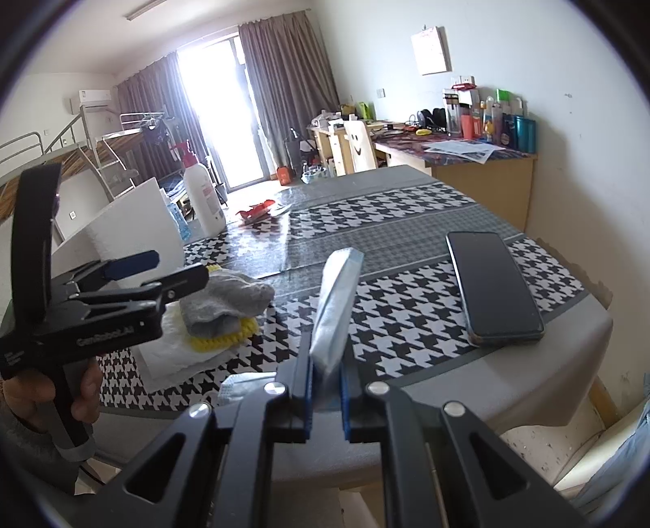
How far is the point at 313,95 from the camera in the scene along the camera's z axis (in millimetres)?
2976

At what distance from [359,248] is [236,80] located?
159.40 inches

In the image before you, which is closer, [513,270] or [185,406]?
[185,406]

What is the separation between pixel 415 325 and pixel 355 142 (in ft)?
3.820

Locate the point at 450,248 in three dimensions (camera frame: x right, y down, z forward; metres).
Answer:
(0.141, -0.032, 0.256)

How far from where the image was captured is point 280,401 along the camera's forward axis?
2.71 inches

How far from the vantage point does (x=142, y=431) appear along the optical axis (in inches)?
5.96

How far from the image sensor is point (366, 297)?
241mm

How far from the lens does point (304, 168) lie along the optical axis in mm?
2842

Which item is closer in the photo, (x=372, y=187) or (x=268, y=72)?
(x=372, y=187)

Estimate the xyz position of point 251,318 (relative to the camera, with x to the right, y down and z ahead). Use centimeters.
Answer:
(-7.2, 4.0, 23.3)

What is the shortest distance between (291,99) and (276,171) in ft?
3.867

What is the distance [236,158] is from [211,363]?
401.1 centimetres

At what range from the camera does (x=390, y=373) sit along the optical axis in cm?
17.3

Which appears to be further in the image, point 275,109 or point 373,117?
point 275,109

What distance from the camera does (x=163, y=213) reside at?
0.320 m

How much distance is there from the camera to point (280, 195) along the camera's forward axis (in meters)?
0.553
